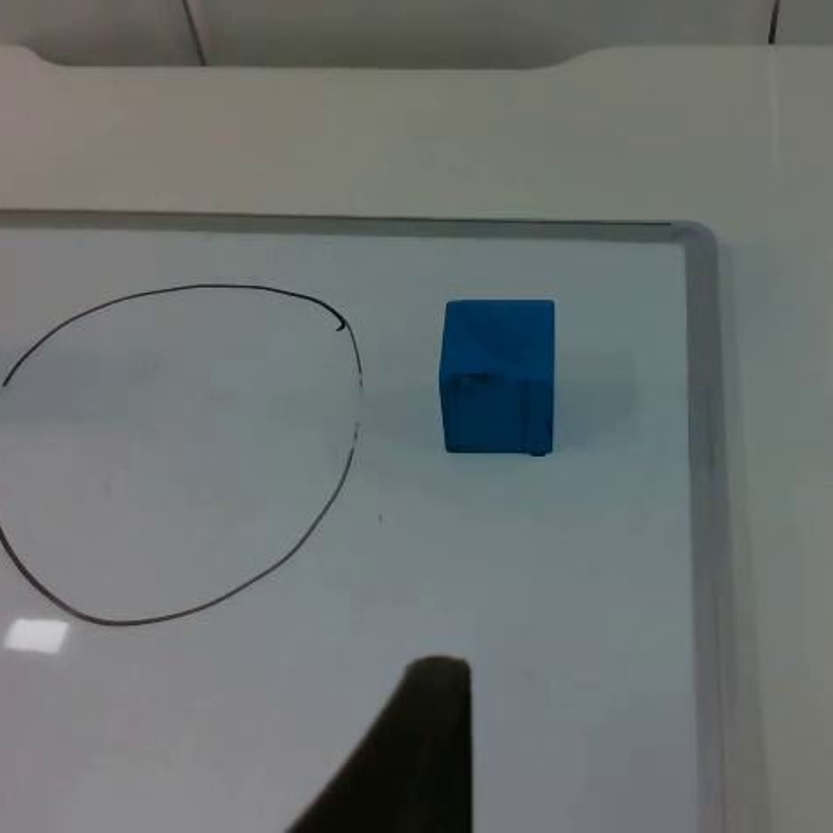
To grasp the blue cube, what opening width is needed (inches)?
2
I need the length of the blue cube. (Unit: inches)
3
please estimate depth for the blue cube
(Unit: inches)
18
